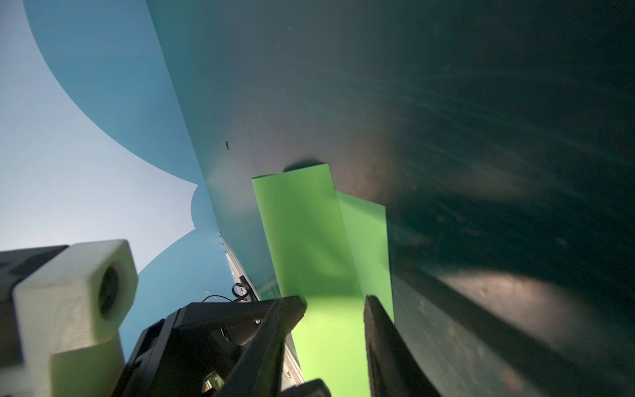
Can you estimate how far the point at (330, 22) is from the point at (580, 225), in cm?
Roughly 9.5 cm in a straight line.
Range to the point at (330, 22), in cm?
The point at (330, 22) sits about 8.8 cm away.
Camera distance of the point at (217, 347), in cm?
Approximately 14.2 cm.
What's farther from the viewpoint: the point at (580, 225) or the point at (471, 275)?
The point at (471, 275) is deeper.
I'd like the distance from the camera to the point at (417, 62). [cm]
I'd estimate 6.6 cm.
What is the distance between the camera and the point at (180, 152), in cm?
Around 59.8 cm.
The point at (417, 62) is how far from the point at (510, 291), in cm?
Looks like 6.9 cm.
Tell me the distance between the camera and the point at (510, 291). [cm]
About 6.5 cm from the camera.
